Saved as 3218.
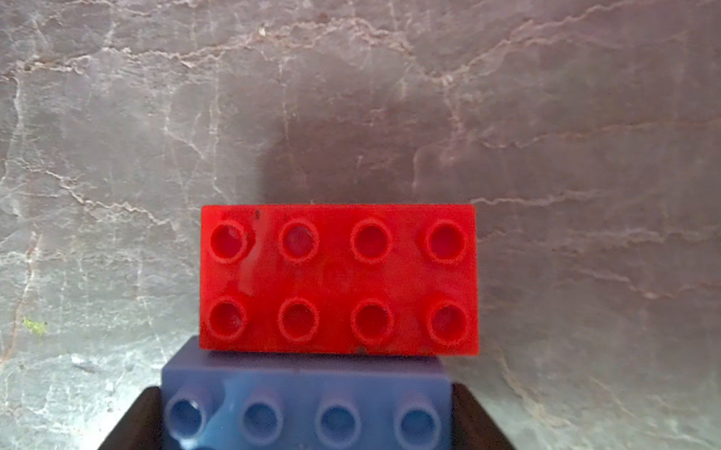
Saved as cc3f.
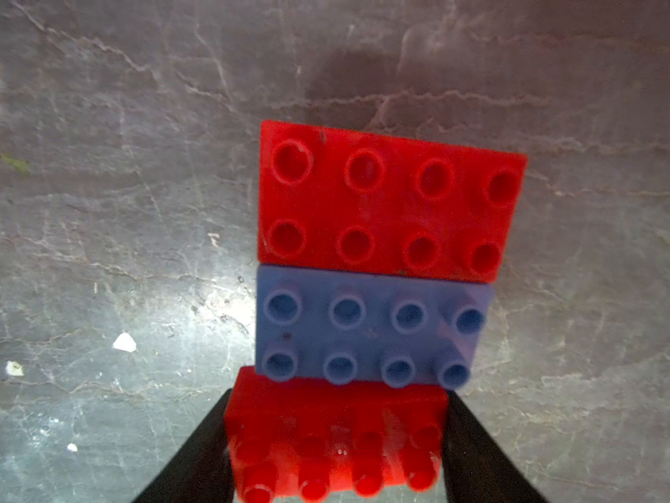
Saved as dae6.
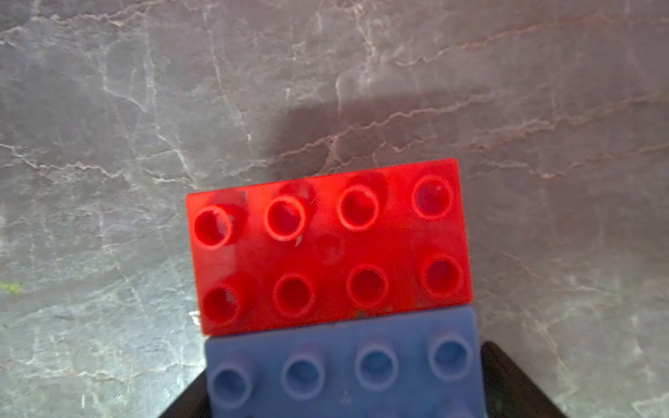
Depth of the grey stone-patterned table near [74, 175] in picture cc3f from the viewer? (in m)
approx. 0.10 m

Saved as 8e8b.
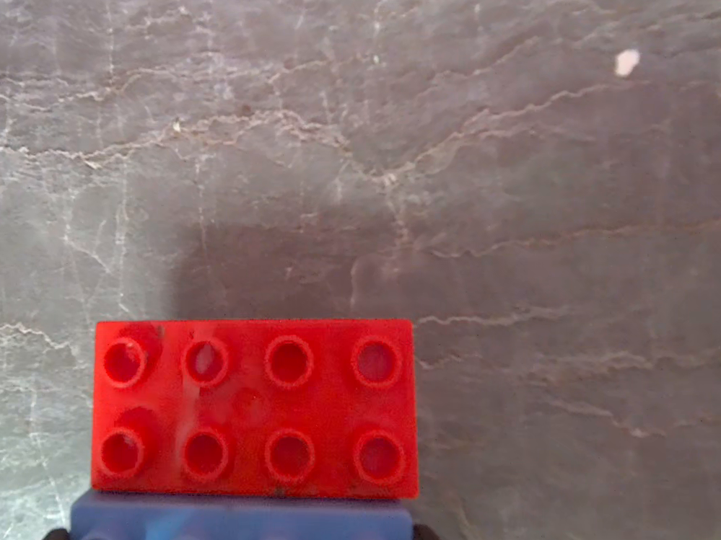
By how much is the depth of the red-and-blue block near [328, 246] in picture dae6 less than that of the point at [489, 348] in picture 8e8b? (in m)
0.07 m

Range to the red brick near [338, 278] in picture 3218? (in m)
approx. 0.09 m

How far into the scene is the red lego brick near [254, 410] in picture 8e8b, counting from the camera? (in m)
approx. 0.09 m

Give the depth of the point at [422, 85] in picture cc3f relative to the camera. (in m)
approx. 0.09 m

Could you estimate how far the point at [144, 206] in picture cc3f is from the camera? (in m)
approx. 0.10 m

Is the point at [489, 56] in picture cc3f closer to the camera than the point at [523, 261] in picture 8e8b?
yep

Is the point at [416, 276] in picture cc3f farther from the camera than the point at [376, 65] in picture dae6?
nope

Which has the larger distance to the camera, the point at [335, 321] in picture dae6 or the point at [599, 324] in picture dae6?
the point at [599, 324] in picture dae6

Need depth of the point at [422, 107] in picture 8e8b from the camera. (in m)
approx. 0.14 m

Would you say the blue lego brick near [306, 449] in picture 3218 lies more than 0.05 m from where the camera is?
yep

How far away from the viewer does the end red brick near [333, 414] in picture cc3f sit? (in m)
approx. 0.08 m

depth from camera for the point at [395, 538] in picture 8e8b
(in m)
approx. 0.09 m

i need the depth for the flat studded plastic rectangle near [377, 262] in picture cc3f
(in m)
approx. 0.07 m

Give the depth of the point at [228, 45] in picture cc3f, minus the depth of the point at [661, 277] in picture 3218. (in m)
-0.05 m

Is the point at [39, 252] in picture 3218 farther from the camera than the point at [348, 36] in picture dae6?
yep

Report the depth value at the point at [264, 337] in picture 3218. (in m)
approx. 0.09 m

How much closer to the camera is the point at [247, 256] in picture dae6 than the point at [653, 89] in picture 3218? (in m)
0.07 m

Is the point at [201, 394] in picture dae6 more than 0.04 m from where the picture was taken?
yep

